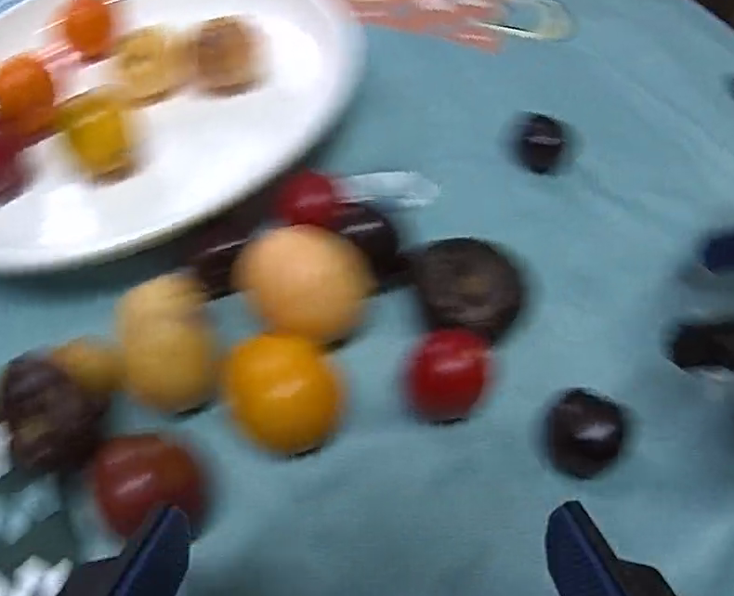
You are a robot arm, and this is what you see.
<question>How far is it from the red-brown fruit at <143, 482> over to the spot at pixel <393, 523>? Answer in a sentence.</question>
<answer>The actual distance between the red-brown fruit at <143, 482> and the spot at pixel <393, 523> is close to 8.3 cm.</answer>
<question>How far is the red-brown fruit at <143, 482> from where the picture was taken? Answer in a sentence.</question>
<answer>From where the picture was taken, the red-brown fruit at <143, 482> is about 15.5 cm away.</answer>
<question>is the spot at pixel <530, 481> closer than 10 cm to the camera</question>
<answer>No.</answer>
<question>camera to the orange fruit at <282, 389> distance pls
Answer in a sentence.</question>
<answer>Along the camera's viewing axis, the orange fruit at <282, 389> is 17.6 cm out.</answer>
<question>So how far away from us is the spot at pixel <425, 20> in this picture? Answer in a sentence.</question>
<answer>The depth at the spot at pixel <425, 20> is 34.3 cm.</answer>
